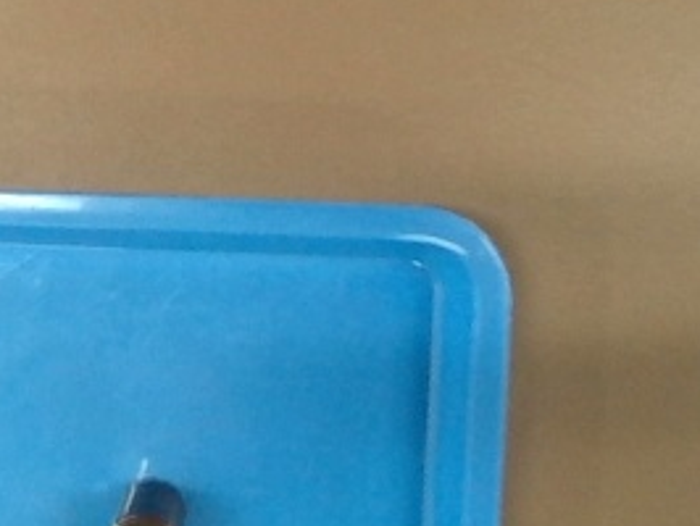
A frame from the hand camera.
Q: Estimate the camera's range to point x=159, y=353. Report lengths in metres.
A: 0.445 metres
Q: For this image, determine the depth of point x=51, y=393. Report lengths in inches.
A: 17.4 inches
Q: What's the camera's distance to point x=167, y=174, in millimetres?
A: 440 millimetres
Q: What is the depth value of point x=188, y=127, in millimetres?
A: 439 millimetres
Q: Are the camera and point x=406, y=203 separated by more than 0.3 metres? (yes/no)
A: yes
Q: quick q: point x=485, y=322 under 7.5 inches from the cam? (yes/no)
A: no
